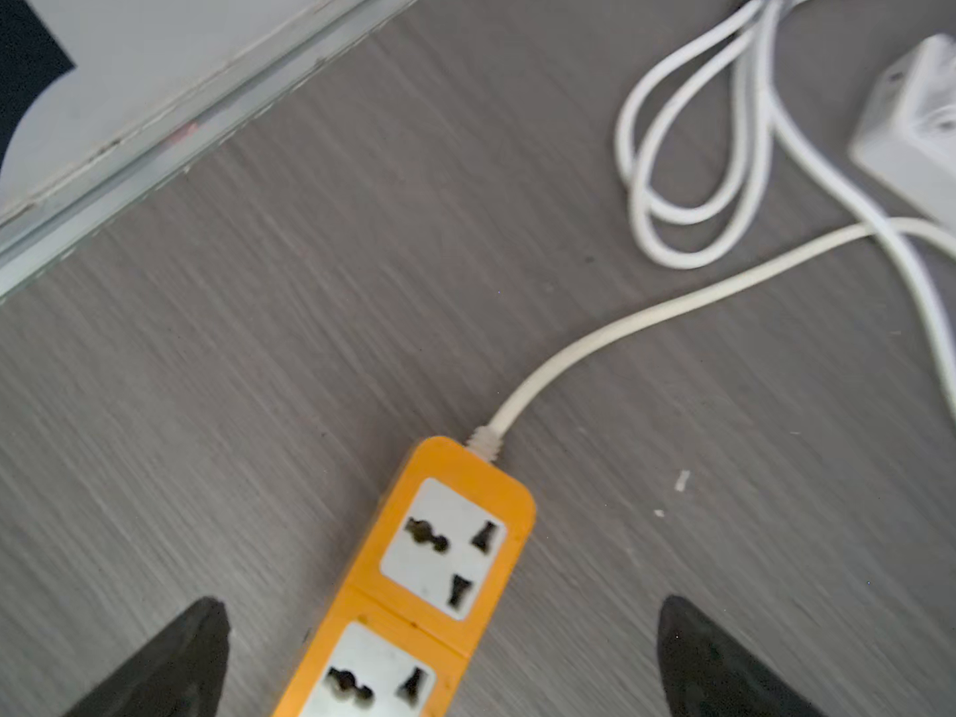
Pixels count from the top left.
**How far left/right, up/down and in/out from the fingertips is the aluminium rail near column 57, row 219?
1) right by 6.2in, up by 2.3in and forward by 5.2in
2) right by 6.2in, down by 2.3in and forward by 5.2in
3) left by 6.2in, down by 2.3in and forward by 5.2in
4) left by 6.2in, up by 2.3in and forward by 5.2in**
4)

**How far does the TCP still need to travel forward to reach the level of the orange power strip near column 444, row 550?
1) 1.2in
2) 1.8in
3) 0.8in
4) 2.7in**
2)

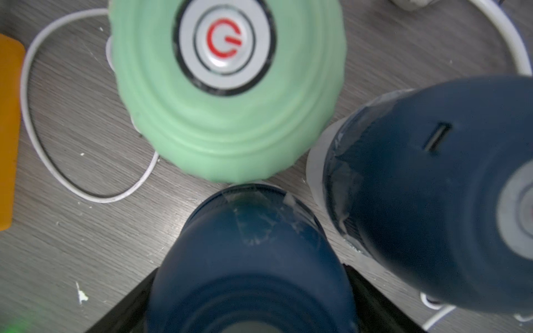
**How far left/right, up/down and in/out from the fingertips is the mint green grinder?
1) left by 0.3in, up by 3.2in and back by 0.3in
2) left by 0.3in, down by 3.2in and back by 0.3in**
1)

